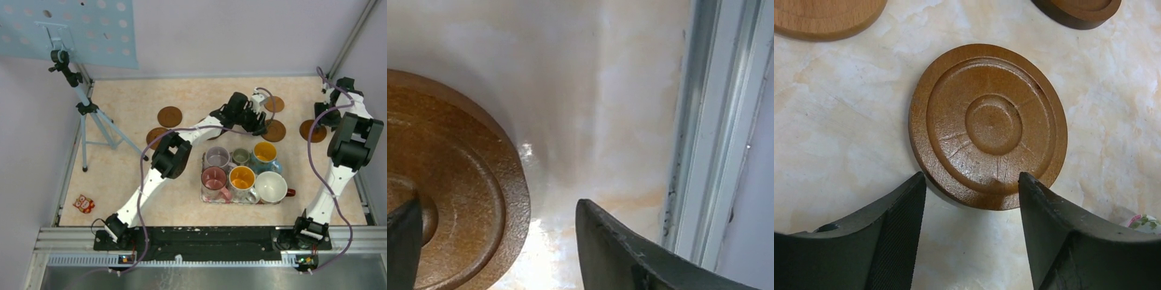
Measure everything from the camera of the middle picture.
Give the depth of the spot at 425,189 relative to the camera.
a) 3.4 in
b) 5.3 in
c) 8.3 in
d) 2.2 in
b
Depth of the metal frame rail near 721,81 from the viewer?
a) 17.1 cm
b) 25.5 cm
a
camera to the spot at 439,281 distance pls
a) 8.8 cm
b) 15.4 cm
b
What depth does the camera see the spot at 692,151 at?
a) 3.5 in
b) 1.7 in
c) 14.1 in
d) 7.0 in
d
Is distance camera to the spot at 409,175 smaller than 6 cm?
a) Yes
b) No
b
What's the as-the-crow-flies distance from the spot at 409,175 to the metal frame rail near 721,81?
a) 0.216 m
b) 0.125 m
b
